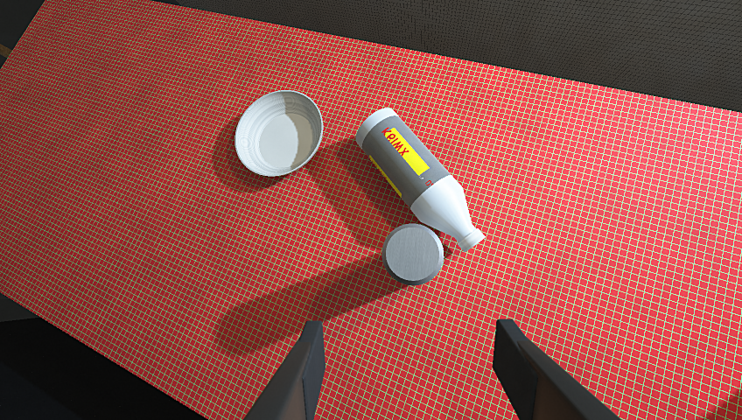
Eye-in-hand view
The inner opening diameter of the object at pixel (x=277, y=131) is 13.3 cm.
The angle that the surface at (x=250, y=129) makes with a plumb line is 43 deg.
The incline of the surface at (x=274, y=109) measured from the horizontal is 43 deg.
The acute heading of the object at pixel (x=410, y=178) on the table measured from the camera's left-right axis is 54 deg.
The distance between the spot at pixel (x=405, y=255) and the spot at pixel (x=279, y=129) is 31.3 cm.
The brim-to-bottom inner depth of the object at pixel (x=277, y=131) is 2.6 cm.
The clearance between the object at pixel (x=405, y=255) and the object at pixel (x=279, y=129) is 17.1 cm.
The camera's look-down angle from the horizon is 74 deg.
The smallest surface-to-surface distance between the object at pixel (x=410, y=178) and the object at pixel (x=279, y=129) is 5.2 cm.
